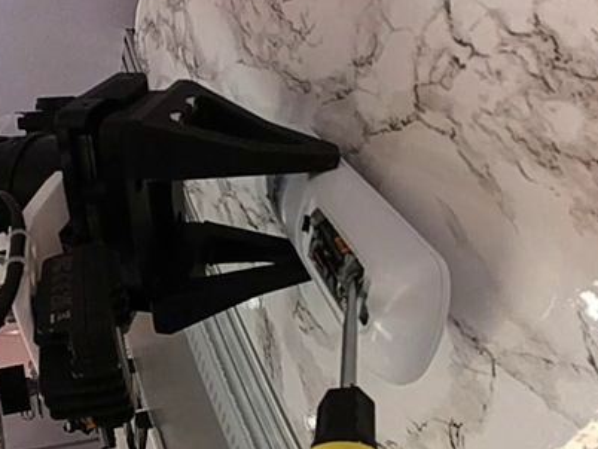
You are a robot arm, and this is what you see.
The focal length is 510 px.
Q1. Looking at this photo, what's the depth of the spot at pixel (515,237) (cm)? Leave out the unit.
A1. 14.4

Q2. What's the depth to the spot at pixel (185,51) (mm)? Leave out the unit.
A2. 425

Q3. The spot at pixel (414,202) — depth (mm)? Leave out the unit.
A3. 184

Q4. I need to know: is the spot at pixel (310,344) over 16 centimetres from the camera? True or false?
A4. True.

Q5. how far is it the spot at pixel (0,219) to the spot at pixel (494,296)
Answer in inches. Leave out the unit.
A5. 7.7

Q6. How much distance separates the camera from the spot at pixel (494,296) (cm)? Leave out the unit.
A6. 15.3

